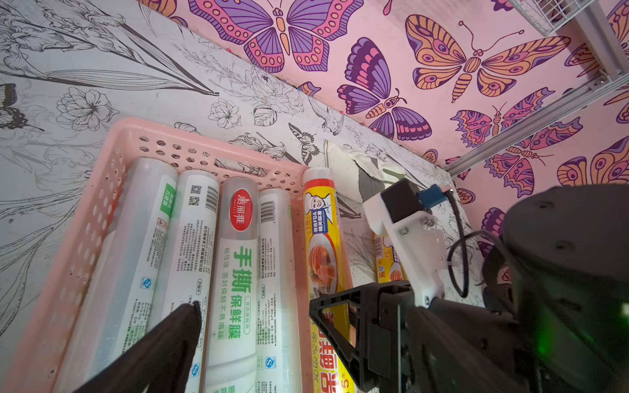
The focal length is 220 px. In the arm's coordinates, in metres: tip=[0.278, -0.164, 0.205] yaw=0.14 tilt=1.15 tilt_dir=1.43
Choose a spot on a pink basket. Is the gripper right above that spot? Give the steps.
Pink basket: pixel (136, 138)
Where the gripper would land: (222, 336)
Error right in the picture ≈ -0.120 m
Error up in the picture ≈ 0.154 m
Picture right, in the arm's axes = (cos(yaw), sin(yaw)) = (cos(0.14), sin(0.14)) = (0.990, 0.140)
Picture up, in the arm's axes = (-sin(yaw), cos(yaw)) = (-0.140, 0.990)
Move = error right * picture right + error up * picture up = -0.120 * (0.990, 0.140) + 0.154 * (-0.140, 0.990) = (-0.140, 0.136) m
Target = tip + move = (0.278, -0.164) + (-0.140, 0.136) = (0.138, -0.028) m
Length of the move = sqrt((-0.140)^2 + 0.136^2) = 0.195 m
Lined up (within 0.02 m)? 0.195 >= 0.02, so no
